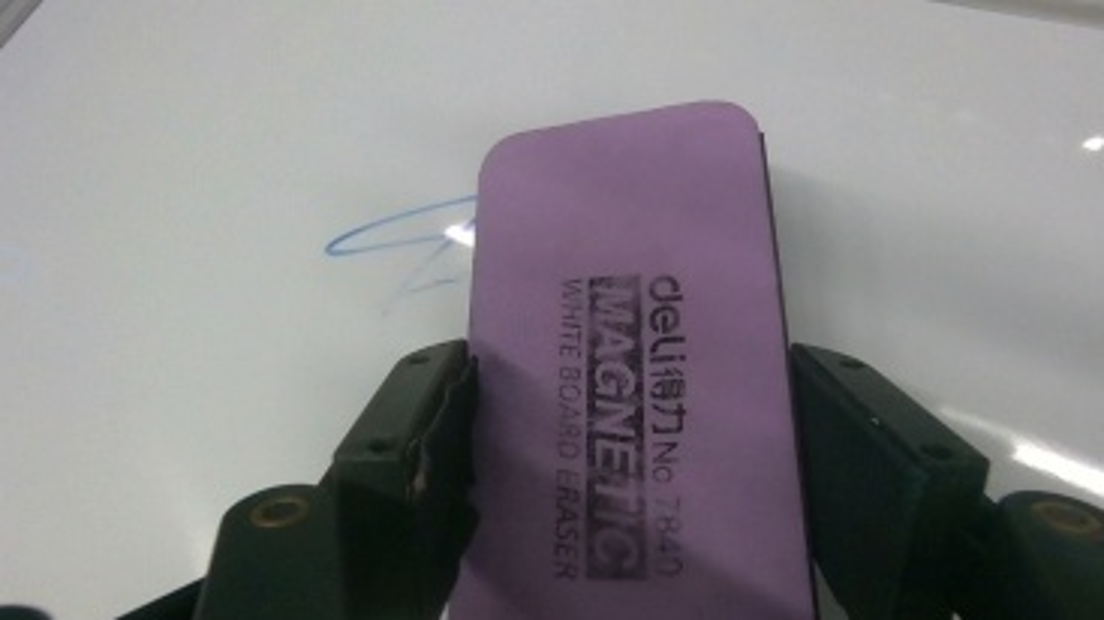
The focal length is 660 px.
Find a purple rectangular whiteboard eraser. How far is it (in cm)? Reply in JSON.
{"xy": [630, 612], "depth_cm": 7.8}
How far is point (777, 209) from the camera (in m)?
0.135
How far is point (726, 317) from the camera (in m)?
0.086
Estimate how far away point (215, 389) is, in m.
0.149
